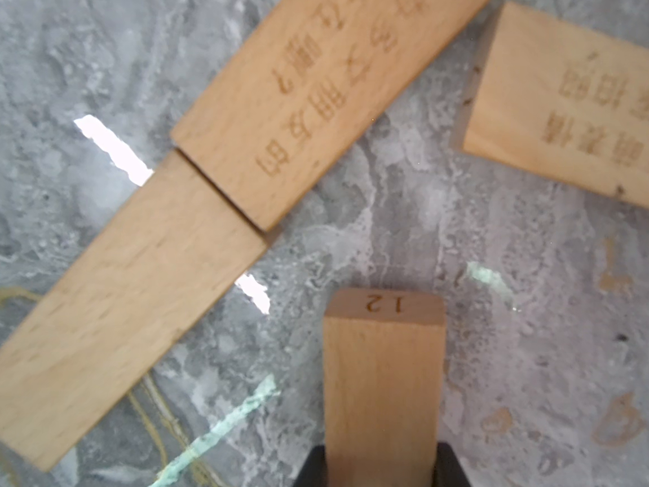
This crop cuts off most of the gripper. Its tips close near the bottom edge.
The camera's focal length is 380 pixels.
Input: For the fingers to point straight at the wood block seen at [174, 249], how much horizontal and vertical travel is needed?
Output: 40 millimetres to the left / 55 millimetres up
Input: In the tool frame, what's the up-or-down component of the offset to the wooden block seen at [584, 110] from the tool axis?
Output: 78 millimetres up
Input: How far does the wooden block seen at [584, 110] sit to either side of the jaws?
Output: 38 millimetres to the right
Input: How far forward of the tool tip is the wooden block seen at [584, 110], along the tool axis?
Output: about 11 millimetres
